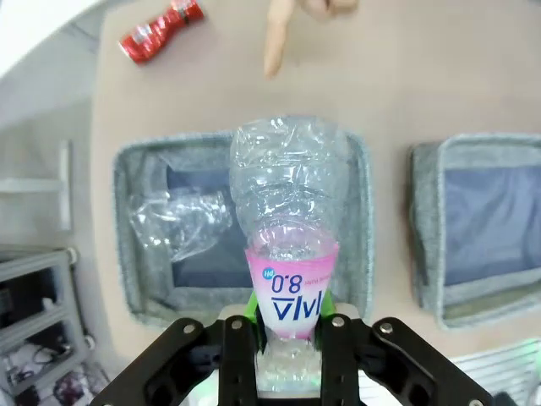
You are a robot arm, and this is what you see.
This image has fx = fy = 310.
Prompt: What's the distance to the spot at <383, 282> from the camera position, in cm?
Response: 37.4 cm

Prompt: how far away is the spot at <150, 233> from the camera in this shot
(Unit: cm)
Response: 33.3 cm

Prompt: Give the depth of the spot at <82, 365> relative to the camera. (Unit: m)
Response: 1.452 m

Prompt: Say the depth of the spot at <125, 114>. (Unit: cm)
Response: 40.4 cm

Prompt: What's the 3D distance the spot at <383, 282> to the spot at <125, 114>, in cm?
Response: 43.1 cm

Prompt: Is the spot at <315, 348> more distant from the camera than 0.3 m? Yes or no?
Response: no

